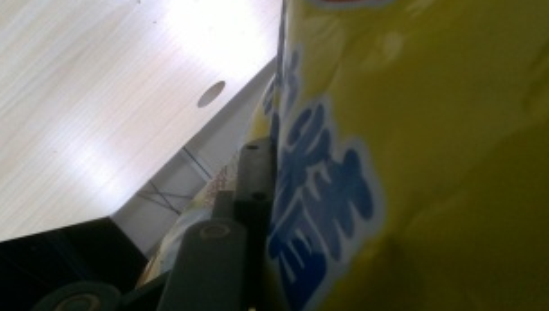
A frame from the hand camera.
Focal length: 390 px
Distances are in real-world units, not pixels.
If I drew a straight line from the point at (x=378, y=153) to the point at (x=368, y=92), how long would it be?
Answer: 1.1 centimetres
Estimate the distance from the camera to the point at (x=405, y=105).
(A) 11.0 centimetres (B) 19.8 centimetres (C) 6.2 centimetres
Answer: C
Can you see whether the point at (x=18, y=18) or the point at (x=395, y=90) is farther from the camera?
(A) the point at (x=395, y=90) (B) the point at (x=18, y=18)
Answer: B
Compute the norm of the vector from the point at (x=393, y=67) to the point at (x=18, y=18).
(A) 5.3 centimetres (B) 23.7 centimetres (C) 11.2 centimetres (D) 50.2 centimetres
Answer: B
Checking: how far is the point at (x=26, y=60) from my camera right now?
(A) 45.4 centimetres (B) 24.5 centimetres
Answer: B
